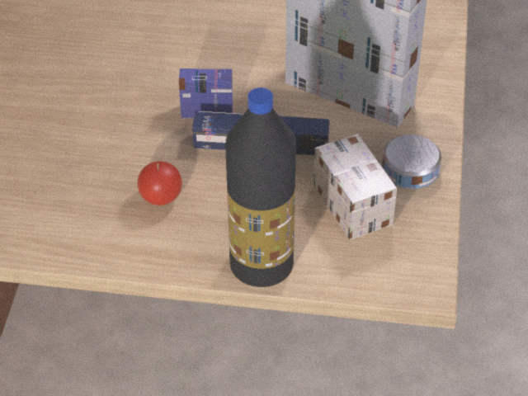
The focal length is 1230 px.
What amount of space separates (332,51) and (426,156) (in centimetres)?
21.4

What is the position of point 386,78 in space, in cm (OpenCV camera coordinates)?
(18.1, -17.6, 182.1)

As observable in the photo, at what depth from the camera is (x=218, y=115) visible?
1.835m

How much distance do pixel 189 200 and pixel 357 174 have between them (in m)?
0.250

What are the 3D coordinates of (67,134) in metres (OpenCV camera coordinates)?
(-0.298, -0.097, 1.871)

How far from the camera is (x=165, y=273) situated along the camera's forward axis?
1687mm

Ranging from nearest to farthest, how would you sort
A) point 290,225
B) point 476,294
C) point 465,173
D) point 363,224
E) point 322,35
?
point 290,225, point 363,224, point 322,35, point 476,294, point 465,173

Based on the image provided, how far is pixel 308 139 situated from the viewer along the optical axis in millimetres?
1814

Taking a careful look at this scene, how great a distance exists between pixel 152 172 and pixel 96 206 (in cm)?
10.3

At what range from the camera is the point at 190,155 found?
1839 millimetres

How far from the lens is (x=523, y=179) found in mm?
2885

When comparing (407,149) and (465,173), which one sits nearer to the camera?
(407,149)

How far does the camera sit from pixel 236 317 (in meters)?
2.617

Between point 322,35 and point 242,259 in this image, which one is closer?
point 242,259

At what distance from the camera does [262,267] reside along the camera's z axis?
5.378 ft

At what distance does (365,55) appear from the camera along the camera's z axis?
71.36 inches

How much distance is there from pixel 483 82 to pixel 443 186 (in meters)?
1.375
